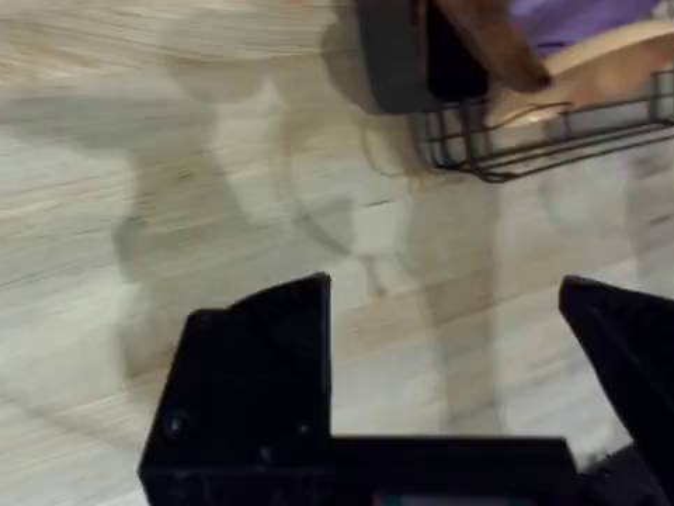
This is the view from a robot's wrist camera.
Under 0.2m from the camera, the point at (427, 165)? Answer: no
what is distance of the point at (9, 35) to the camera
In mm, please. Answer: Maybe 348mm.
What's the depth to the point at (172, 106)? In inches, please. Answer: Roughly 16in from the viewpoint.
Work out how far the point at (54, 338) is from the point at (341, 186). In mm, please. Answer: About 261mm.
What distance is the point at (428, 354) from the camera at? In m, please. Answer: Somewhere near 0.52m.
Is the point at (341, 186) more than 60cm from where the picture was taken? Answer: no
